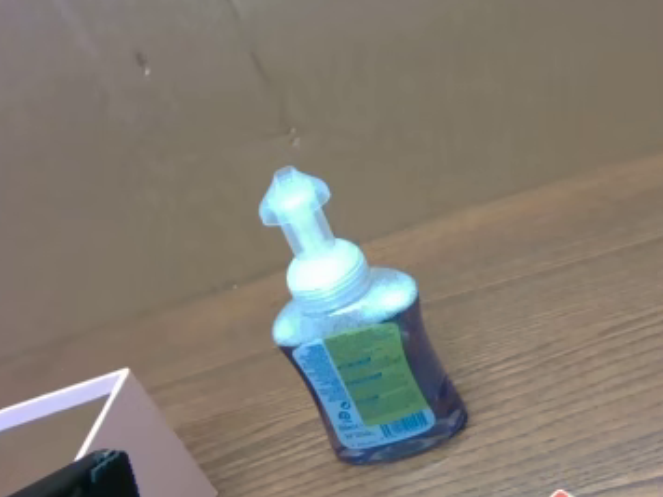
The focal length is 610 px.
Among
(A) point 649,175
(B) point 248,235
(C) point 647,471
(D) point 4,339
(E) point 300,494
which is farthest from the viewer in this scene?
(D) point 4,339

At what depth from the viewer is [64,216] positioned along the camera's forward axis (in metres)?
0.655

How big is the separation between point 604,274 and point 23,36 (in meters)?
0.535

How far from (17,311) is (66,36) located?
1.030ft

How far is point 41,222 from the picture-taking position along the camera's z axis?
66.0 centimetres

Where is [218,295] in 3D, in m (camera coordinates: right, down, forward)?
(-0.117, 0.050, 0.665)

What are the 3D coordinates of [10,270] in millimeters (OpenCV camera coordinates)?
(-337, 25, 690)

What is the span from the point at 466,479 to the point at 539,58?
39.1 cm

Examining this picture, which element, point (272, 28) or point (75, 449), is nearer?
point (75, 449)

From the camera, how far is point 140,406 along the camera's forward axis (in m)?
0.340

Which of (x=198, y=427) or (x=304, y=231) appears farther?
(x=198, y=427)

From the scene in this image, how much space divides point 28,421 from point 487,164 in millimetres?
432

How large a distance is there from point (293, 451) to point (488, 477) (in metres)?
0.135

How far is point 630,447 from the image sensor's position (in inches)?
11.16

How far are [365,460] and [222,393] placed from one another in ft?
0.566

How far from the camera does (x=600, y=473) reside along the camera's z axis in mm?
278

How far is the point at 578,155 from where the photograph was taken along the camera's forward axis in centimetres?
57.0

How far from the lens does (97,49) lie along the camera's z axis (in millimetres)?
576

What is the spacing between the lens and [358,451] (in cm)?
34.7

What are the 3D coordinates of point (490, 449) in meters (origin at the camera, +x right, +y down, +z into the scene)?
(0.088, 0.111, 0.321)

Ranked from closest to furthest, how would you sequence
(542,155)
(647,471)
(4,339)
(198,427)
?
(647,471), (198,427), (542,155), (4,339)

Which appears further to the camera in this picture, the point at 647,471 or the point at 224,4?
the point at 224,4

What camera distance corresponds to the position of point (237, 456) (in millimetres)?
409
